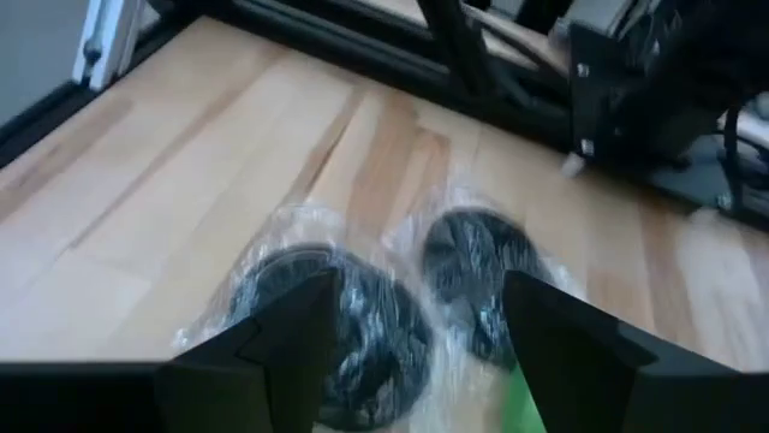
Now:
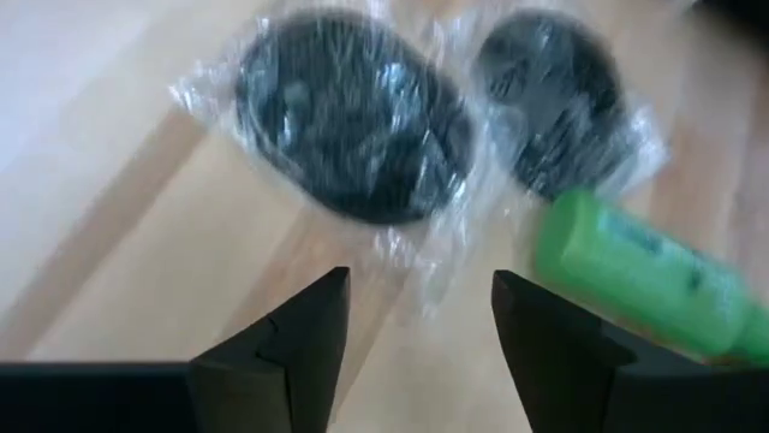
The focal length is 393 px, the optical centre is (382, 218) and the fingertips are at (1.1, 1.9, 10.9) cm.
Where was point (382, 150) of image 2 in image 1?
[360, 370]
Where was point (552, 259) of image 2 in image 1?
[515, 429]
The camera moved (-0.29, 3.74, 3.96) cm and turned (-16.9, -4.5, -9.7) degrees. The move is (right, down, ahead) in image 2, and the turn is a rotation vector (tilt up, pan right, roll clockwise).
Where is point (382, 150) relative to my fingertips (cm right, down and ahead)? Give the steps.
Same point in image 1: (360, 370)
Lens distortion: small
Corrected for the turn = (360, 370) rotated by (16.9, 4.5, 9.7) degrees = (377, 245)
Shift in y = 245 - 150 = 95 px
Pixels from centre = 245 - 218 = 27 px
Depth = (focal length × move down - pixels from centre × move ahead) / shift = (393 × 3.74 - 27 × 3.96) / 95 = (1469.82 - 106.92) / 95 = 1362.9 / 95 = 14.3 cm
Right of the camera = (x - centre x) × depth / focal length = (382 - 382) × 14.3 / 393 = 0.0 cm
Down from the camera = (y - centre y) × depth / focal length = (150 - 218) × 14.3 / 393 = -2.5 cm
Offset = (right, down, depth) - fingertips = (0.0, -2.5, 14.3) - (1.1, 1.9, 10.9) = (-1.1, -4.4, 3.4) cm
Is that point where the fingertips would close? no
